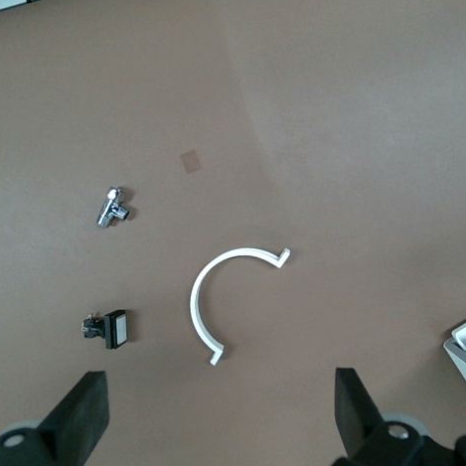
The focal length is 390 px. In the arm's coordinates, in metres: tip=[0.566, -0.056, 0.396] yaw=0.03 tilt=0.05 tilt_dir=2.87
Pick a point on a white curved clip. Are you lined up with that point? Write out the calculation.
White curved clip: pixel (267, 256)
Where the gripper would land: (253, 255)
Gap right in the image ≈ 0.020 m
Gap up in the image ≈ -0.002 m
Image right, in the arm's axes = (cos(yaw), sin(yaw)) = (cos(0.03), sin(0.03)) = (1.000, 0.030)
Image up, in the arm's axes = (-sin(yaw), cos(yaw)) = (-0.030, 1.000)
Move = gap right * image right + gap up * image up = 0.020 * (1.000, 0.030) + (-0.002) * (-0.030, 1.000) = (0.020, -0.001) m
Goal = tip + move = (0.566, -0.056) + (0.020, -0.001) = (0.586, -0.057) m
Length of the move = sqrt(0.020^2 + (-0.001)^2) = 0.02002 m
Lined up (within 0.02 m)? 0.02002 >= 0.02, so no
